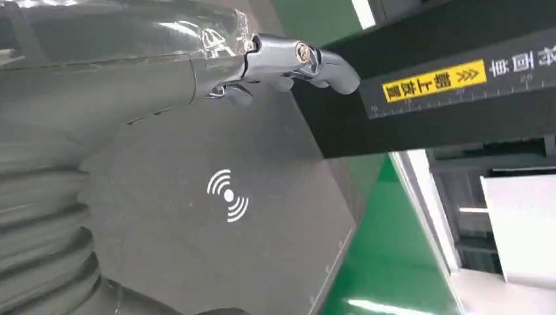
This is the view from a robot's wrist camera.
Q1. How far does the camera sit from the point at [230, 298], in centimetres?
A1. It's about 28.3 cm away.

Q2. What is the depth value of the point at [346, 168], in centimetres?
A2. The point at [346, 168] sits about 48.7 cm away.

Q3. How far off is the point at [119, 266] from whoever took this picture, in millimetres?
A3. The camera is 208 mm from the point at [119, 266].

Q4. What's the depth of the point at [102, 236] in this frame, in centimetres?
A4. The depth is 20.0 cm.

